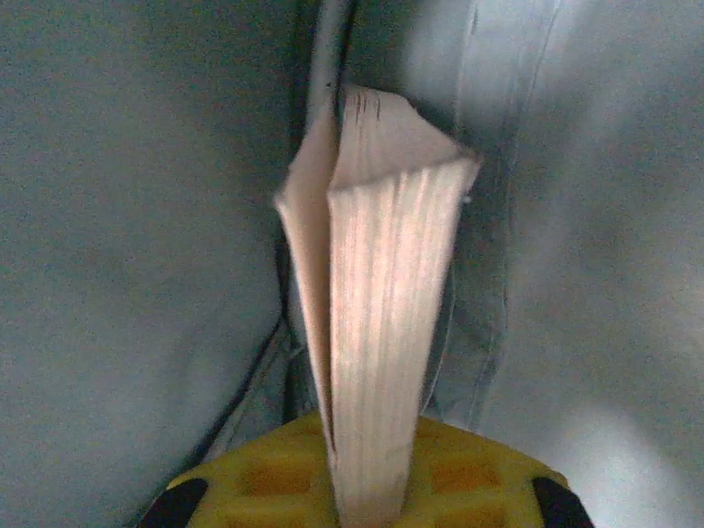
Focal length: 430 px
depth at the books @ (380, 319): 49 millimeters.
point (331, 485) camera range: 63 millimeters.
depth at point (521, 472): 65 millimeters.
point (523, 488) camera depth: 61 millimeters.
point (567, 513) camera distance: 56 millimeters.
real distance point (208, 486) to the books @ (380, 319): 37 millimeters.
